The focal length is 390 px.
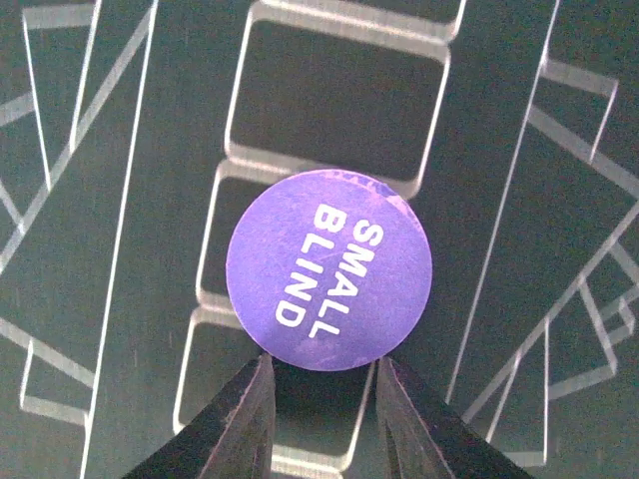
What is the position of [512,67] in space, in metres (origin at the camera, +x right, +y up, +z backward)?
(0.045, 0.039, -0.087)

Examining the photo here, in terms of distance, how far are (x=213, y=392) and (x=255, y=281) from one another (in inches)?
1.30

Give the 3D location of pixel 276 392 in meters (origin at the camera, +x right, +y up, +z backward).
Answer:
(-0.010, -0.038, -0.098)

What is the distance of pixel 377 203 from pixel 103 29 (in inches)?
2.87

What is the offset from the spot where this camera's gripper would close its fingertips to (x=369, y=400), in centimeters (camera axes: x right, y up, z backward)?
(1.1, -0.7, -0.2)

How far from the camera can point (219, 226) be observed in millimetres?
92

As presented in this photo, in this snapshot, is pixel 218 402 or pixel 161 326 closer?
pixel 218 402

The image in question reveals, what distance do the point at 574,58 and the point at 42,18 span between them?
0.120m

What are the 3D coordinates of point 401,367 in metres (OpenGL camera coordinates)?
(0.018, -0.027, -0.083)

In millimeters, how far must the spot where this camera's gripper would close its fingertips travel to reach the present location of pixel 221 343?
27

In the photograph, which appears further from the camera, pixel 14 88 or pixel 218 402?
pixel 14 88

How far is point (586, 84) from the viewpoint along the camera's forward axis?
0.088 m

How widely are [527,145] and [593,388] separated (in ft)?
0.209

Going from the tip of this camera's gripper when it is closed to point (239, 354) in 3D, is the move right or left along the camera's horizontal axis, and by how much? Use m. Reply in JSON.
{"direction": "left", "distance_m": 0.022}

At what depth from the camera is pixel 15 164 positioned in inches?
3.57

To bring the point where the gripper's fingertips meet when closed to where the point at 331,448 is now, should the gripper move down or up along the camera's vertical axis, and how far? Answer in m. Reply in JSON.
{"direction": "down", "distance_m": 0.020}

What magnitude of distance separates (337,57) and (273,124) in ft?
0.068

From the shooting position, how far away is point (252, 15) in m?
0.086

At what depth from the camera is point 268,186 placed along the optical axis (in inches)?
3.58

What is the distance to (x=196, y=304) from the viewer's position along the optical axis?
9.5 centimetres

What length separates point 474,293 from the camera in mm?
94

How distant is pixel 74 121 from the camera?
0.293ft

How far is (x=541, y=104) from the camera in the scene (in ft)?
0.290

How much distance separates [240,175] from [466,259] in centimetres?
5.7

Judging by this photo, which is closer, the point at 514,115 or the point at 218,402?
the point at 218,402
